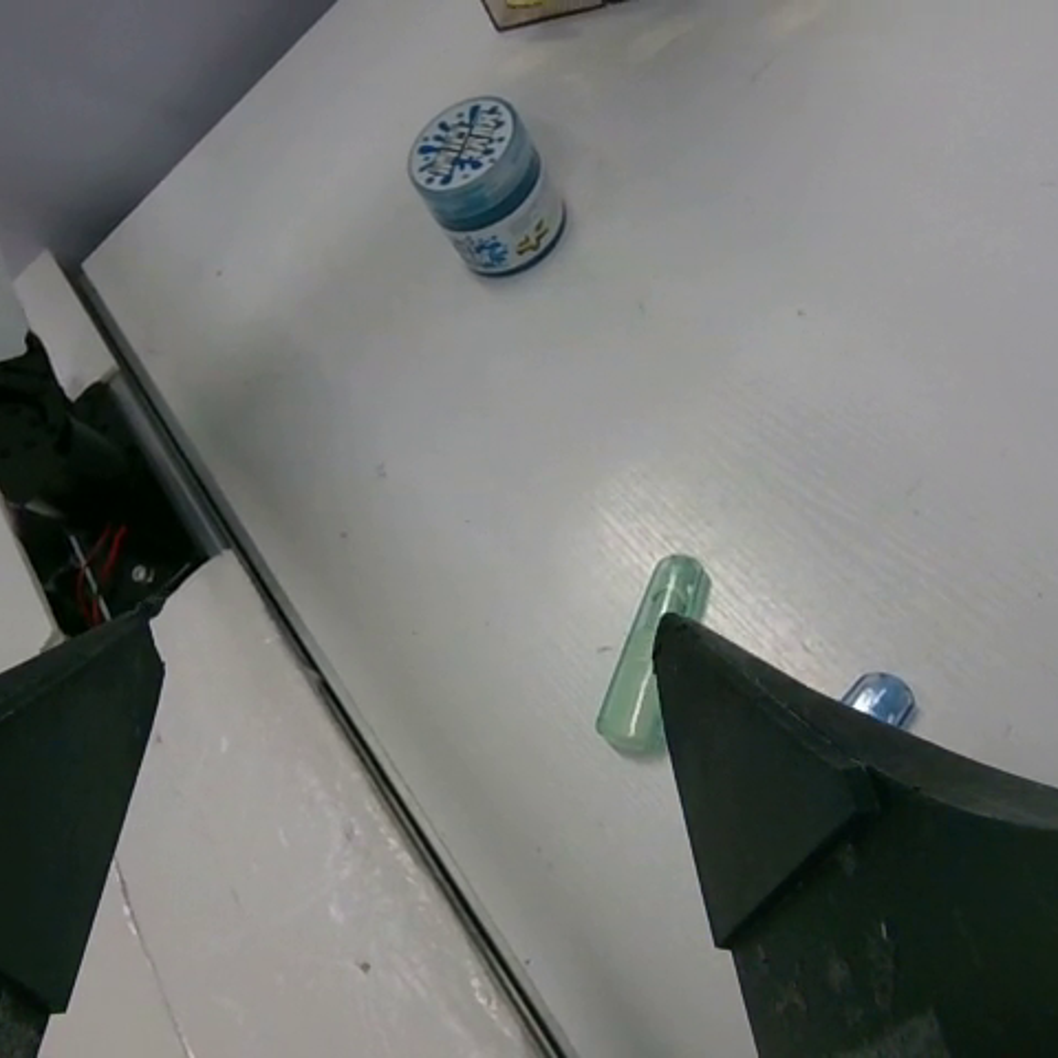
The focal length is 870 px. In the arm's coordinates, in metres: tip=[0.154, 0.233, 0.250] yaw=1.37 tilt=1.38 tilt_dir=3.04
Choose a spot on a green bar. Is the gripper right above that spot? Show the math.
Green bar: at (627, 721)
Spot straight below the gripper: (702, 821)
Error right in the image ≈ -0.024 m
Error up in the image ≈ 0.039 m
Image right, in the arm's axes = (cos(yaw), sin(yaw)) = (cos(1.37), sin(1.37)) = (0.199, 0.980)
Image up, in the arm's axes = (-sin(yaw), cos(yaw)) = (-0.980, 0.199)
Move = error right × image right + error up × image up = -0.024 × (0.199, 0.980) + 0.039 × (-0.980, 0.199) = (-0.043, -0.016) m
Target = tip + move = (0.154, 0.233) + (-0.043, -0.016) = (0.111, 0.217) m
Distance to move = √((-0.043)² + (-0.016)²) = 0.046 m
Lined up (within 0.02 m)? 0.046 ≥ 0.02, so no
